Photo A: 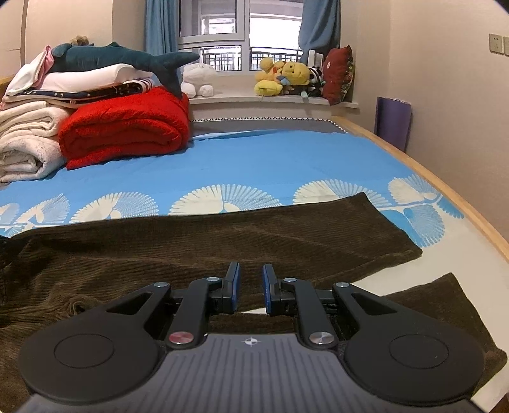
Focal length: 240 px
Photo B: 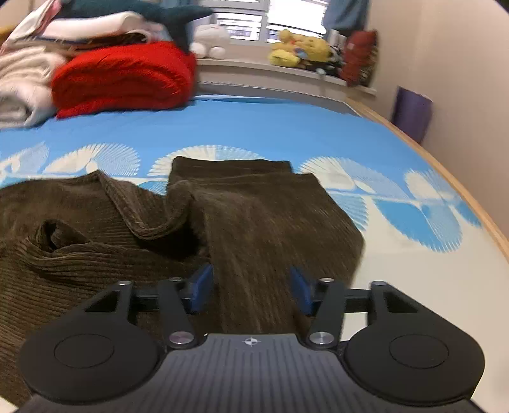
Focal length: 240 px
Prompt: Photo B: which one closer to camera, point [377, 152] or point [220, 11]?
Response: point [377, 152]

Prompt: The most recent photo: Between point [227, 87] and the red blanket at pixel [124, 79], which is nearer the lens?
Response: the red blanket at pixel [124, 79]

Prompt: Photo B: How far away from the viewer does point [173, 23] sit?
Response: 68.7 centimetres

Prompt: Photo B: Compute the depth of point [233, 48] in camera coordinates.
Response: 121.0 centimetres

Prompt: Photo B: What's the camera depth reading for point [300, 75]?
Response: 115.0 centimetres

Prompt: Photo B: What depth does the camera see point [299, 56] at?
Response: 113.0 centimetres

